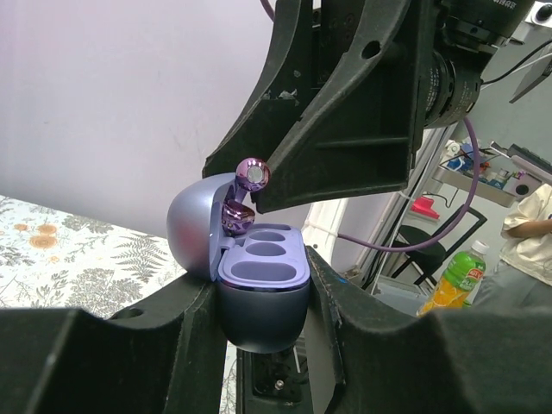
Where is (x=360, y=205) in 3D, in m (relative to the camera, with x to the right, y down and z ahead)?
(0.206, -0.010, 0.768)

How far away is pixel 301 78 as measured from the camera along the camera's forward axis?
7.29 inches

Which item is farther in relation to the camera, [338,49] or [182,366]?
[338,49]

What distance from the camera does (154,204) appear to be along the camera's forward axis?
2.365 ft

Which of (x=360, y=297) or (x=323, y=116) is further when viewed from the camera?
(x=323, y=116)

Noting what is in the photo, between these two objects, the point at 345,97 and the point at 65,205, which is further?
the point at 65,205

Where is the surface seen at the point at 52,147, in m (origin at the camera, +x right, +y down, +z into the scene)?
(-0.426, -0.124, 0.658)

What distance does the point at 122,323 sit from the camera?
6.3cm

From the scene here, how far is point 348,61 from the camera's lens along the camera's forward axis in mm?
144

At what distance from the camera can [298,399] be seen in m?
0.451

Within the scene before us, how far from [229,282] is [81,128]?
0.683 m

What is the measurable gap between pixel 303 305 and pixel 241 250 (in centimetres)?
2.7

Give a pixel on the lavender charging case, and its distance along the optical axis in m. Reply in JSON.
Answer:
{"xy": [262, 267], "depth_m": 0.100}

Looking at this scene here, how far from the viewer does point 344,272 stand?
0.833m

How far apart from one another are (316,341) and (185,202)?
0.171ft

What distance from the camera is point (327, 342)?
0.073 meters

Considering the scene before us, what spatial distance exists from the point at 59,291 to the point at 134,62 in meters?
0.411

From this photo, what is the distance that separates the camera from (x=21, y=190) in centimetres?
68.5
